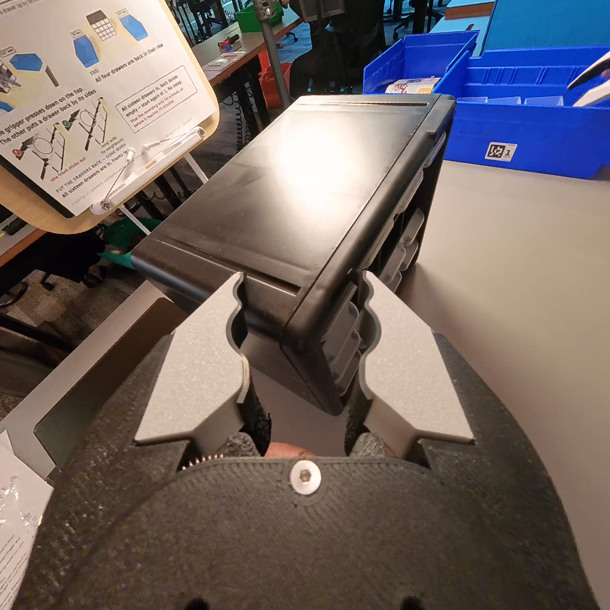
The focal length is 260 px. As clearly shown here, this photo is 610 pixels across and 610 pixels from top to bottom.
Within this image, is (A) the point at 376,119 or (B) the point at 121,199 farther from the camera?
(B) the point at 121,199

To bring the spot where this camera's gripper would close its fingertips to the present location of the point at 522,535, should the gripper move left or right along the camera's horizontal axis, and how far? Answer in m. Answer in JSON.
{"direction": "right", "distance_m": 0.039}

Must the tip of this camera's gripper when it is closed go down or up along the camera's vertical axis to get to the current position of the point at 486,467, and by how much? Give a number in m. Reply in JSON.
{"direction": "down", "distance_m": 0.051}

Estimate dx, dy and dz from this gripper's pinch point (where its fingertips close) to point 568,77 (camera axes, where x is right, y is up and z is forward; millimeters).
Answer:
(477, 396, 312)

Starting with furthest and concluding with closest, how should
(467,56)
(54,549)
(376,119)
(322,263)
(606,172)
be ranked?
(467,56)
(606,172)
(376,119)
(322,263)
(54,549)

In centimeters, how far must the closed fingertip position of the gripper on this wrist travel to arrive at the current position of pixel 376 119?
16.7

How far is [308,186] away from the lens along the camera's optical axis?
0.188 meters

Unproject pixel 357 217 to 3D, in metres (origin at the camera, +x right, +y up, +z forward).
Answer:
(0.034, 0.055, 0.162)

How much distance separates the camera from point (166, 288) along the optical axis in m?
0.190

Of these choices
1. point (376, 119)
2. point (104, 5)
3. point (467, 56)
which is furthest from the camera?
point (467, 56)

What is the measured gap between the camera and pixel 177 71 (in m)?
0.382

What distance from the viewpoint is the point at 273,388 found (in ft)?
1.099

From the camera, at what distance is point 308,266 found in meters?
0.149

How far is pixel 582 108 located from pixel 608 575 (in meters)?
0.526

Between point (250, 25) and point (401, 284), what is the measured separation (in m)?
2.607

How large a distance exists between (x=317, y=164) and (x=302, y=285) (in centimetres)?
11.6

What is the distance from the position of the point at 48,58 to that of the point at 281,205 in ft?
1.173

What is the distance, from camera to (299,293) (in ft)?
0.461

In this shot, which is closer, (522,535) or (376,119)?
(522,535)

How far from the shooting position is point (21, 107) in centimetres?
28.3

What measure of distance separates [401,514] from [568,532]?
0.101 ft

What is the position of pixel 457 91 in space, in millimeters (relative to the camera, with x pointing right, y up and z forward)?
(323, 453, 543)

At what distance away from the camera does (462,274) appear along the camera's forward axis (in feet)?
1.211

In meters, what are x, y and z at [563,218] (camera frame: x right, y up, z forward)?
(0.389, 0.130, 0.385)

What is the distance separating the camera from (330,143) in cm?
21.3

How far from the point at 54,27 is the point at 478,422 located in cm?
51.9

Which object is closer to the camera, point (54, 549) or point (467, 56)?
point (54, 549)
